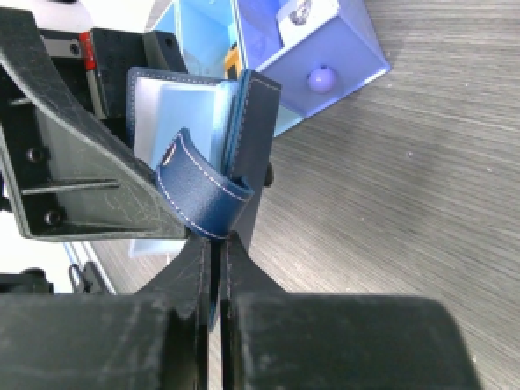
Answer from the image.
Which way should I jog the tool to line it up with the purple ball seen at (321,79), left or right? Confirmed: right.
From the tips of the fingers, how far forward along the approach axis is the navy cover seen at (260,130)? 2.2 centimeters or so.
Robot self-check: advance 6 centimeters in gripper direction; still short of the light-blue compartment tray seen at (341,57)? yes
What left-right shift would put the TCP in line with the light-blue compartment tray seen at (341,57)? Just about 8.0 centimeters right.
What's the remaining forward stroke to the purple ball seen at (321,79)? Still 13.4 centimeters.
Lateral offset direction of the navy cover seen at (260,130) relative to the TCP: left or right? The navy cover seen at (260,130)? right.
